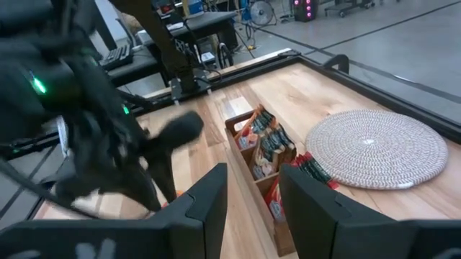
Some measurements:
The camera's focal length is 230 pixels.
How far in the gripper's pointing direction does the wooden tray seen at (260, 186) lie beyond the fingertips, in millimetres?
174 millimeters
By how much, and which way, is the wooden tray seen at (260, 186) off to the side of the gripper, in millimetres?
29 millimeters to the right
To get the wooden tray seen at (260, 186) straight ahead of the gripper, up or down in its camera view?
Down
